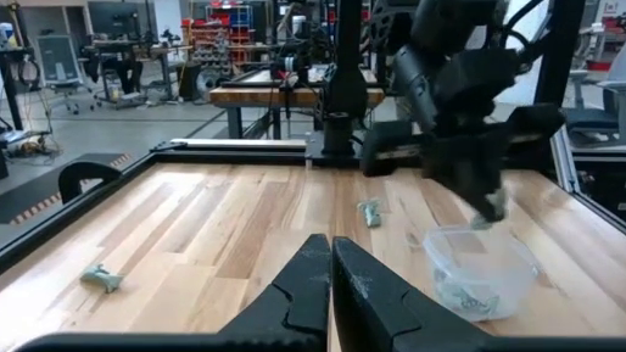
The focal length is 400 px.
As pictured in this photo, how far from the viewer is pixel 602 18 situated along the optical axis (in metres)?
4.12

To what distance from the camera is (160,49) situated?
4529 millimetres

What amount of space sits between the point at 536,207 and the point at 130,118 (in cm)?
443.1

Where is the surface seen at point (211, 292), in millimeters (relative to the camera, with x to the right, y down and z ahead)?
(-102, 117, 388)

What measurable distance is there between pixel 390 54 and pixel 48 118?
13.848ft

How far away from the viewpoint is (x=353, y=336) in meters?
0.08

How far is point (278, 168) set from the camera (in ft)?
2.50

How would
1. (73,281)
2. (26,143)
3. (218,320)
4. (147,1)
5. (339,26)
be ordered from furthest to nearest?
1. (147,1)
2. (26,143)
3. (339,26)
4. (73,281)
5. (218,320)

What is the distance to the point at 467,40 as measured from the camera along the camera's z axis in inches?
14.99

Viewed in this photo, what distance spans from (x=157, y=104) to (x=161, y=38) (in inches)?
30.47

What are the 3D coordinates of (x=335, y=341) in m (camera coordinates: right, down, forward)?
(0.019, 0.139, 0.327)

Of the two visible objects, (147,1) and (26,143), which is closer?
(26,143)

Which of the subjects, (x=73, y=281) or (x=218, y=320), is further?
(x=73, y=281)

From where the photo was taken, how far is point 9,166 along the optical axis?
3.31m

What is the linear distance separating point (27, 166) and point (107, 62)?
1.74 m

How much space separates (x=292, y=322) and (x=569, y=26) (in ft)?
2.63

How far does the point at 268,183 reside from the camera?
0.68 m

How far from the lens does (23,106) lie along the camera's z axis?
13.549ft

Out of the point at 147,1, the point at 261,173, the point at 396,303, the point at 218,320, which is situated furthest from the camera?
the point at 147,1

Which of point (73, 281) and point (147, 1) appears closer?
point (73, 281)

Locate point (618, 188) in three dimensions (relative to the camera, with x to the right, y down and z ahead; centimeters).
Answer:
(57.3, 2.3, 75.7)

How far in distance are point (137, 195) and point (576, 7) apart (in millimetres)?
786

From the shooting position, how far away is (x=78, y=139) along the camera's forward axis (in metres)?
3.53
